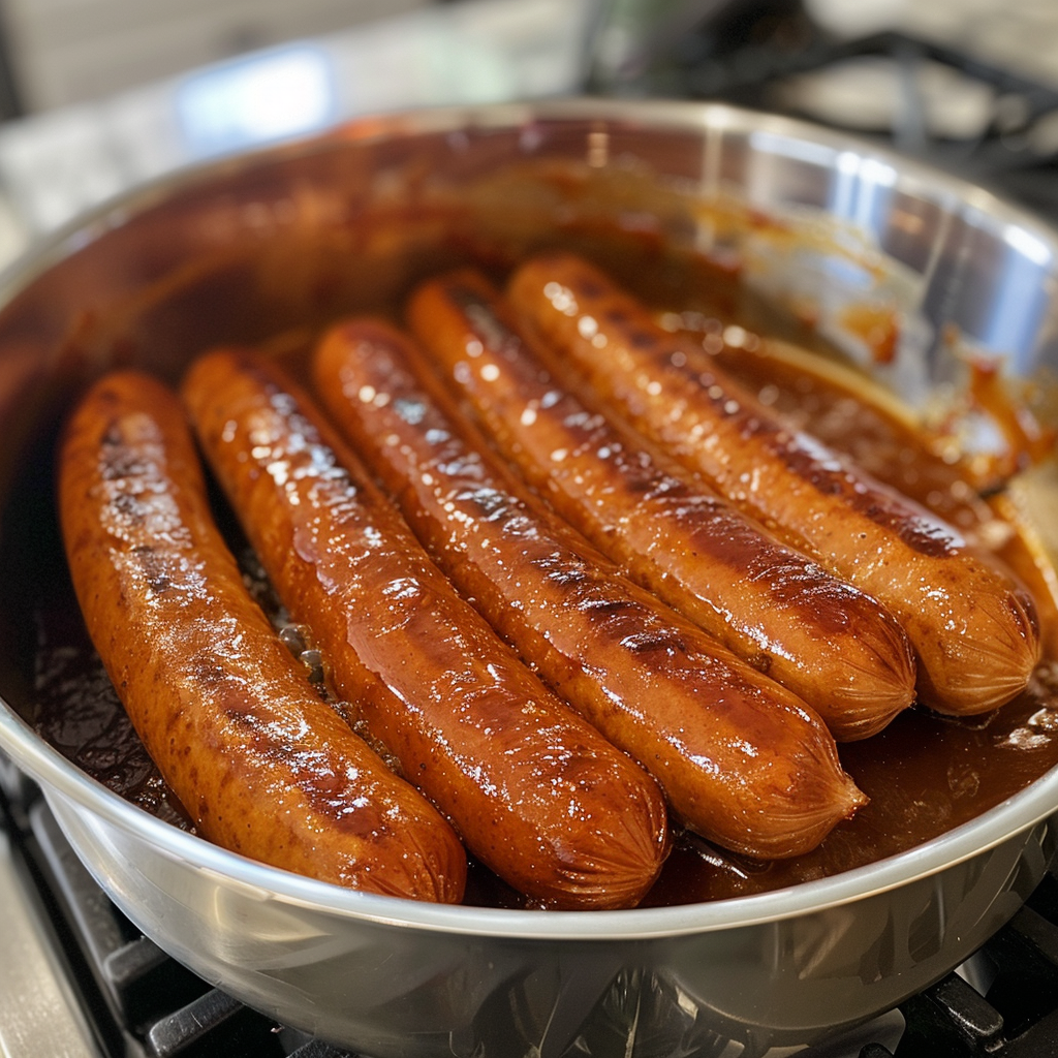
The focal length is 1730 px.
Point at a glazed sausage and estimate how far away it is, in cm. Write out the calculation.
Pixel: (425, 655)
Endpoints: (191, 367), (627, 905)
Size in the image = sqrt((627 - 191)^2 + (905 - 367)^2) = 692 px
True size ≈ 13.0 cm
Depth = focal length * true size / size in the image = 1730 * 13.0 / 692 = 32.5 cm
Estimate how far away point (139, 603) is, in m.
0.344
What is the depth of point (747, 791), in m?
0.302
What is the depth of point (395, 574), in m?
0.344
